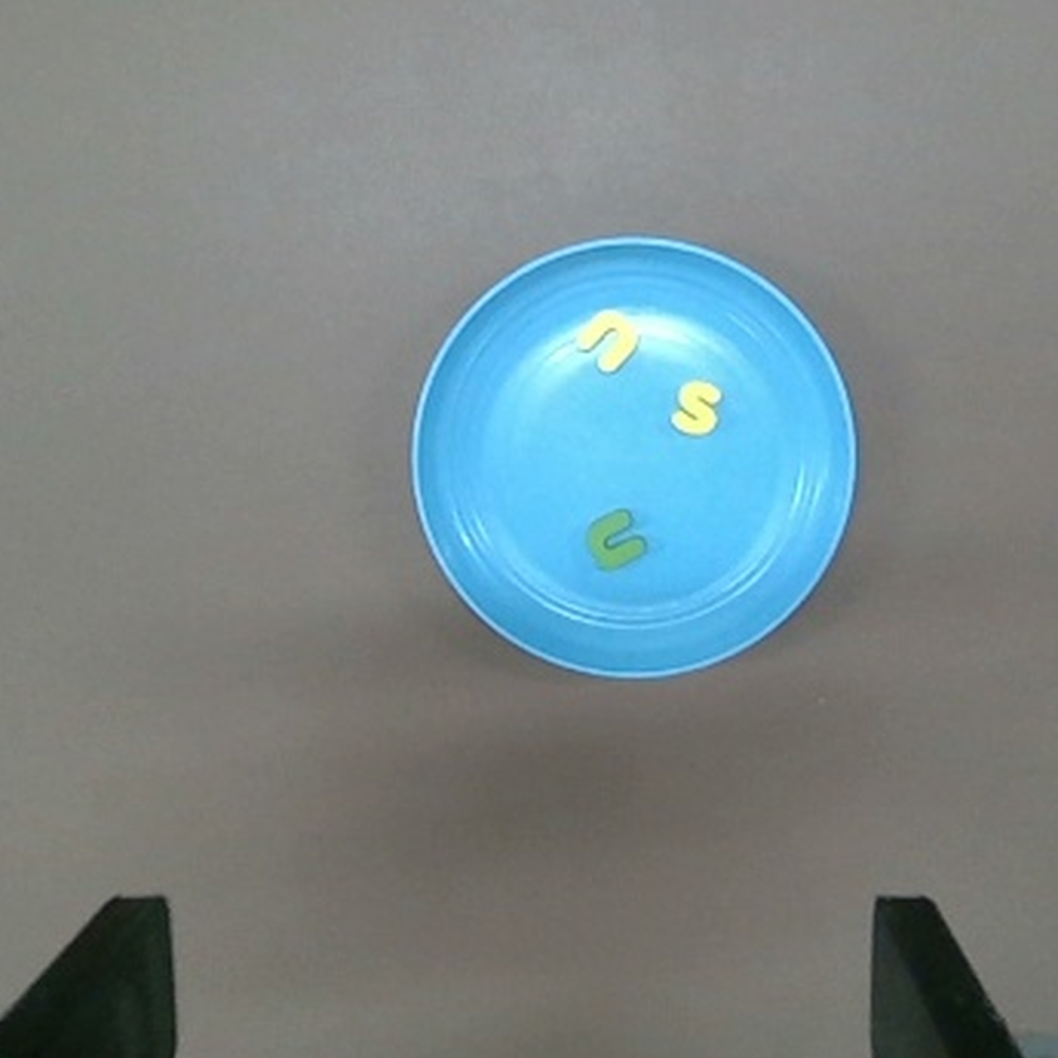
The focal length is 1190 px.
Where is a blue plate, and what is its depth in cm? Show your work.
Position in the image: (636, 437)
Endpoints: (415, 458), (854, 458)
Size in the image = 854 - 415 = 439 px
Real size ≈ 19.6 cm
Distance = focal length · real size / size in the image = 1190 · 19.6 / 439 = 53.1 cm
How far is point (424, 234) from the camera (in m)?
0.54
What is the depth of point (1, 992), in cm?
58.4
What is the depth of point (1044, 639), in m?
0.56
